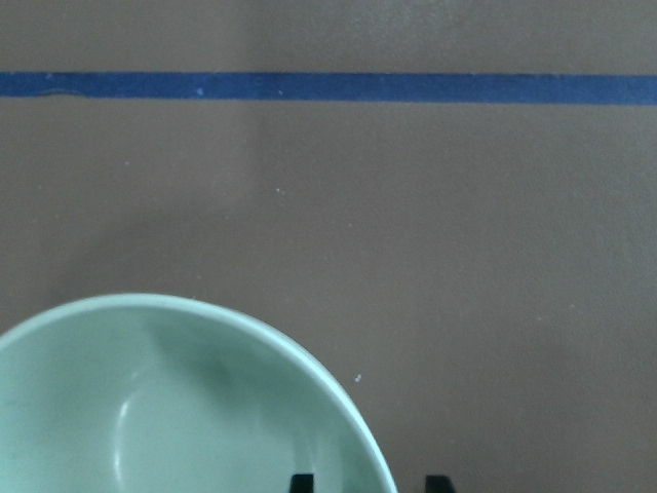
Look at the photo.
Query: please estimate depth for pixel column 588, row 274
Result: 6 inches
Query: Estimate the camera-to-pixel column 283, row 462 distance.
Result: 7 inches
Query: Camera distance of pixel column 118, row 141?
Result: 7 inches
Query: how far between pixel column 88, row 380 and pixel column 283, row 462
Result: 3 inches
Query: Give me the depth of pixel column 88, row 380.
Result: 7 inches
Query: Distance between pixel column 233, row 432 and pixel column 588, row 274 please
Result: 5 inches
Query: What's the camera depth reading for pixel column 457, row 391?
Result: 7 inches
